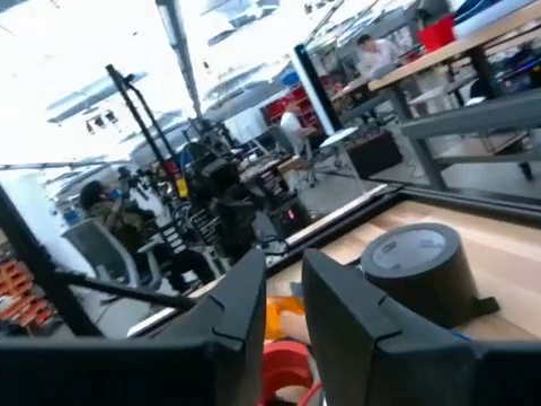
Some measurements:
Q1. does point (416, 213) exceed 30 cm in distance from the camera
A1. yes

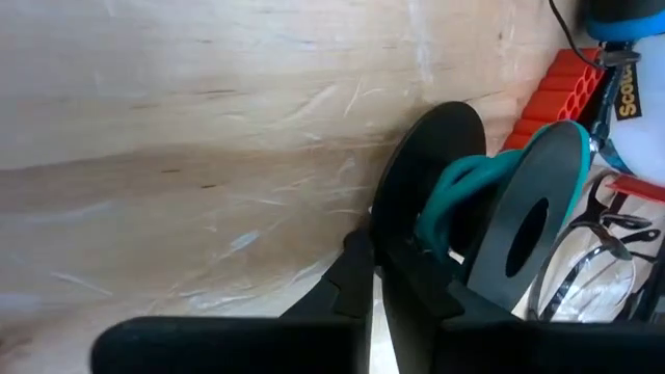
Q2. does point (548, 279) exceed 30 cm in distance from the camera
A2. no

